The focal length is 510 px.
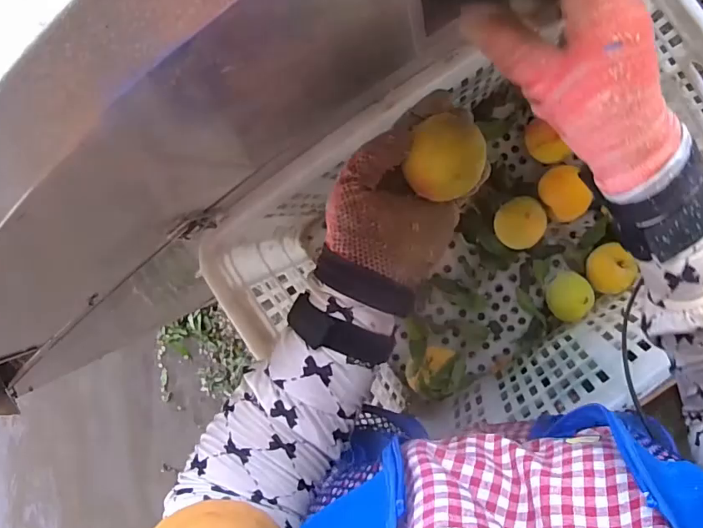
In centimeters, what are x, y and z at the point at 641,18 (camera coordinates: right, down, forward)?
(13.5, -11.3, 19.2)

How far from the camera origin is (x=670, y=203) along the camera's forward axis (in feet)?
0.748

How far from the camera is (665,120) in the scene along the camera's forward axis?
0.219 meters

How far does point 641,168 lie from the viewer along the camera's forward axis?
224mm

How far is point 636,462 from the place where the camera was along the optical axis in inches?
7.83

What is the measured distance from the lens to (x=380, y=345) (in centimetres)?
34.6

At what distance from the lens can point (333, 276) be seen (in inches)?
13.40

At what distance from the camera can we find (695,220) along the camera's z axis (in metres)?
0.224

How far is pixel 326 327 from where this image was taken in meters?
0.330

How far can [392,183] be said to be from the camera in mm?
344

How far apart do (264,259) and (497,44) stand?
396 millimetres

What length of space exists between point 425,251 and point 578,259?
403 mm

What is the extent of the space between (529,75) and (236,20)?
5.54 inches

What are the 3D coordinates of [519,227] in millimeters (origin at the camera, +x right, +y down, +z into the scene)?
(214, -45, 633)

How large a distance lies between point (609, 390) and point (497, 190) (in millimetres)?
317

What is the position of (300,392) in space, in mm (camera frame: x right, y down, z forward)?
(-36, 85, 334)
